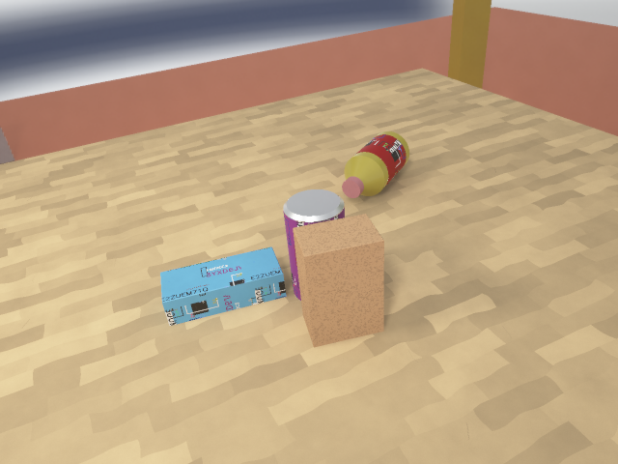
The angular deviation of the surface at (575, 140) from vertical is 90 degrees.
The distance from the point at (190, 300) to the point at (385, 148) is 15 inches.
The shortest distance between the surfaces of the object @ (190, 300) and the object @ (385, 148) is 7 inches.
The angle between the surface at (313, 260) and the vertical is 1 degree.
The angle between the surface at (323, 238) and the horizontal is 0 degrees.
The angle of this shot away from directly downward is 57 degrees.
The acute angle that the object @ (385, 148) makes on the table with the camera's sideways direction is 59 degrees.
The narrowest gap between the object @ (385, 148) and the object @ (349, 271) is 8 inches.
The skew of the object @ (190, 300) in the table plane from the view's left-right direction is 16 degrees.
